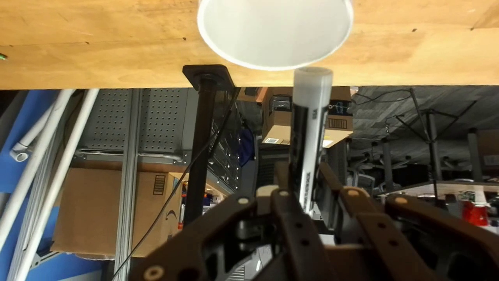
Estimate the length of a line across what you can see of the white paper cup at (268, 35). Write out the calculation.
True span ≈ 9.4 cm
Endpoints: (200, 35), (349, 35)
Span in the image = 349 - 200 = 149 px
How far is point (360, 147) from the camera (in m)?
4.090
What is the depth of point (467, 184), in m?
2.629
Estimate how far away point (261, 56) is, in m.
0.208
